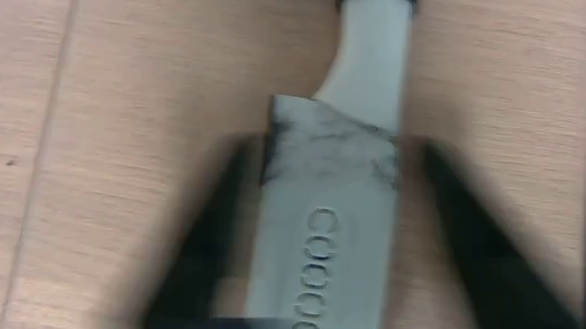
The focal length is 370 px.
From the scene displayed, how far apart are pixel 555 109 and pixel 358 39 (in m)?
0.092

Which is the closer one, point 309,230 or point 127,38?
point 309,230

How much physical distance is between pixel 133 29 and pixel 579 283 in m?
0.203

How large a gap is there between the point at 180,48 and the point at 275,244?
90 mm

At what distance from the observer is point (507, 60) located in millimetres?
146

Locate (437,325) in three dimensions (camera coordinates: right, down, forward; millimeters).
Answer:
(55, 61, 137)

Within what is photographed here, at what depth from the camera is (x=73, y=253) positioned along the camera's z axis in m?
0.141

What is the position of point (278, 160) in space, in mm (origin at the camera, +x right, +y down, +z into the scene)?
(-4, -1, 113)

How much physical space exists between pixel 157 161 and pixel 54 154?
0.131 feet

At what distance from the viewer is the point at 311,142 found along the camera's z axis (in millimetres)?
114

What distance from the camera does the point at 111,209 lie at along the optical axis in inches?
5.62

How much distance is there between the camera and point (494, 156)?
14.3cm

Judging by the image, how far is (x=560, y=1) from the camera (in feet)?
0.486

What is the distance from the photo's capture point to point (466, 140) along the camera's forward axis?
0.143 meters

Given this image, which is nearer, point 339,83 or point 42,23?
point 339,83

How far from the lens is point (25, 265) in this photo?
14.1 centimetres

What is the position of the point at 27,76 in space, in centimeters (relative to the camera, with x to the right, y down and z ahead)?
(-10.5, -3.5, 14.8)

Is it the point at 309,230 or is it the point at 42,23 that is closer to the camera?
the point at 309,230

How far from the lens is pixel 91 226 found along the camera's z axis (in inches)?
5.60

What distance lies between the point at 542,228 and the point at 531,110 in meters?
0.047

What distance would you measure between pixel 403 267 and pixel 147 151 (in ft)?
0.354
